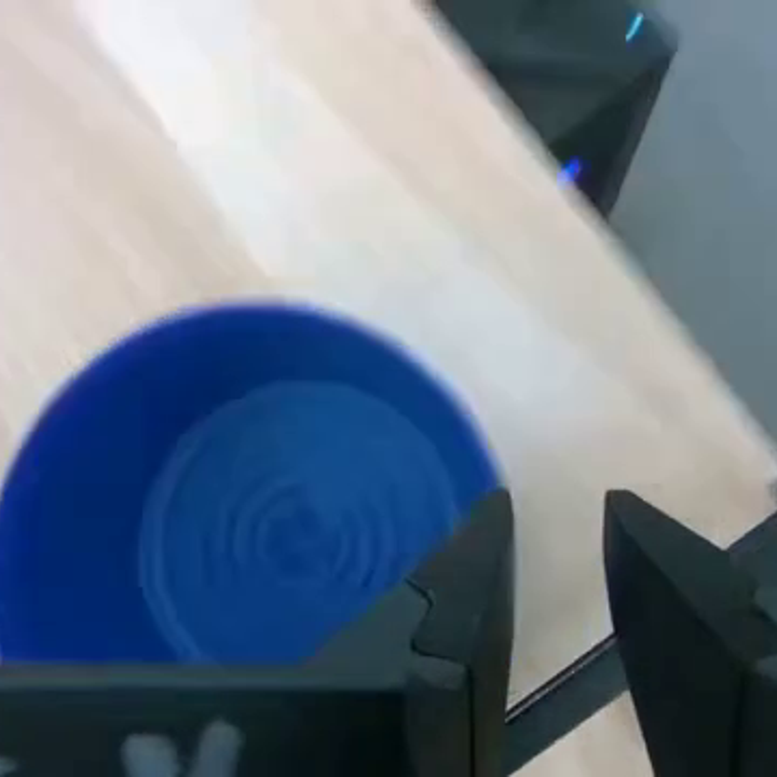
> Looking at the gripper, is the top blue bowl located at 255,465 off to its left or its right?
left
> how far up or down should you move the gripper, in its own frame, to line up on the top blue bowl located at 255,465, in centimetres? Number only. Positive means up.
-2.6
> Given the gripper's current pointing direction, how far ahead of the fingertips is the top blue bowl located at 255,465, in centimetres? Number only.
6.8
